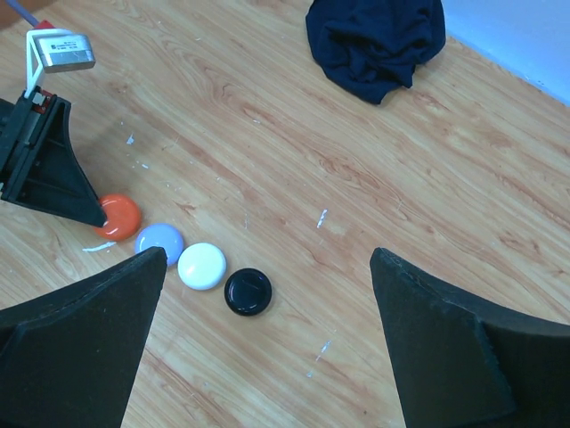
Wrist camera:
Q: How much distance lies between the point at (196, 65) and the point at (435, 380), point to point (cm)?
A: The vector from the point at (196, 65) to the point at (435, 380) has a length of 49.1 cm.
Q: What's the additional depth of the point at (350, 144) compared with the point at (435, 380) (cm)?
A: The point at (350, 144) sits deeper in the scene than the point at (435, 380), by 37.1 cm.
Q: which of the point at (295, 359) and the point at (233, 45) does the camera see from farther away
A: Between the point at (233, 45) and the point at (295, 359), the one that lies farther from the camera is the point at (233, 45).
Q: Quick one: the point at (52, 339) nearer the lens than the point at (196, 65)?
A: yes
